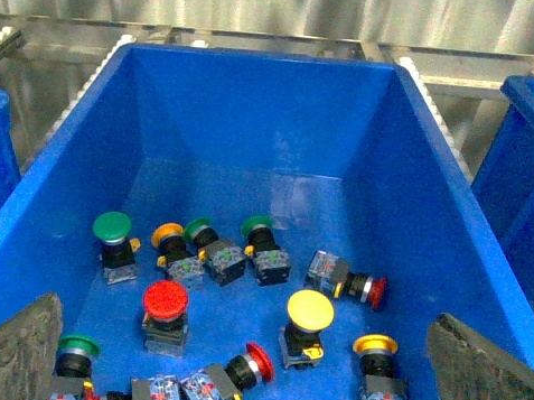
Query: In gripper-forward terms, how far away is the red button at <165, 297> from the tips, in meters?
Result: Something like 0.234m.
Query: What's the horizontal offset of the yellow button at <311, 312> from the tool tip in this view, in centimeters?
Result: Something like 8.7cm to the right.
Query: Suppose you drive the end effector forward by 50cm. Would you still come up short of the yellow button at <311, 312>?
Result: Nope.
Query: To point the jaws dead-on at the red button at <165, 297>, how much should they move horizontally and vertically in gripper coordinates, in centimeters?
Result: Go 4.3cm to the left and 19.3cm down.
